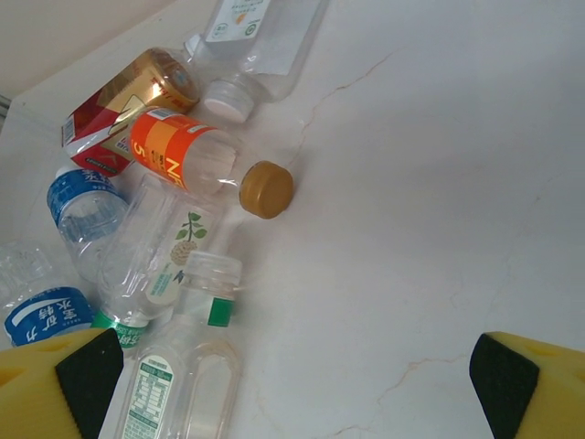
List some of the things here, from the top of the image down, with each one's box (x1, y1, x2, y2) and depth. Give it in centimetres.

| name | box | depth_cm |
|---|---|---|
| clear plastic bottle | [185, 0, 329, 123] | 28.2 |
| clear plastic bottle | [130, 108, 294, 219] | 27.4 |
| orange label bottle | [130, 108, 216, 189] | 28.8 |
| clear plastic bottle | [48, 166, 128, 284] | 32.6 |
| clear plastic bottle | [92, 175, 222, 356] | 26.8 |
| clear plastic bottle | [0, 241, 93, 346] | 31.8 |
| clear plastic bottle | [114, 252, 241, 439] | 22.0 |

